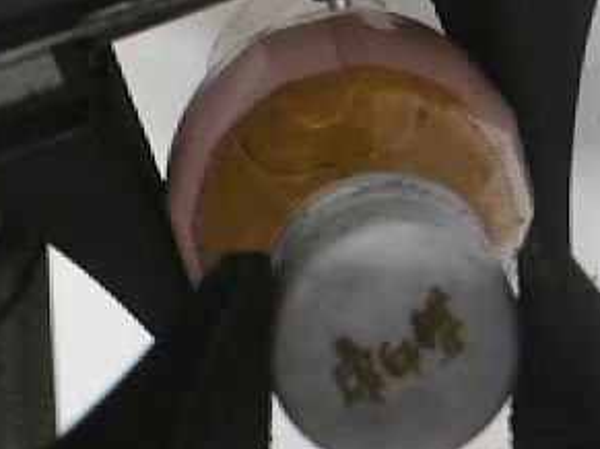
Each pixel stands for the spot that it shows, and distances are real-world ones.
Q1. how far the point at column 211, row 153 from the point at column 343, row 136
A1. 0.021 m

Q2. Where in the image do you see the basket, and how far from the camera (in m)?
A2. no basket visible

Q3. Estimate how far from the lens the point at column 300, row 242 is.
A3. 0.115 m

